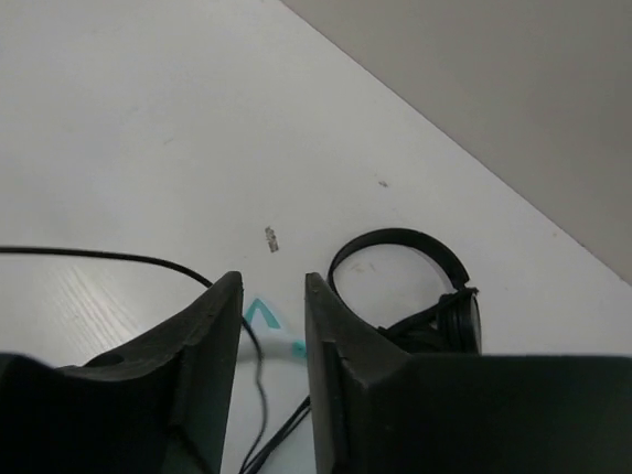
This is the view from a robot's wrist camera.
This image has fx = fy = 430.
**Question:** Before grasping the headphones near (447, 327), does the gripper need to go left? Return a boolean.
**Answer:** False

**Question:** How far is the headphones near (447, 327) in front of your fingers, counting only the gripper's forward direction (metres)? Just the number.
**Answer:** 0.11

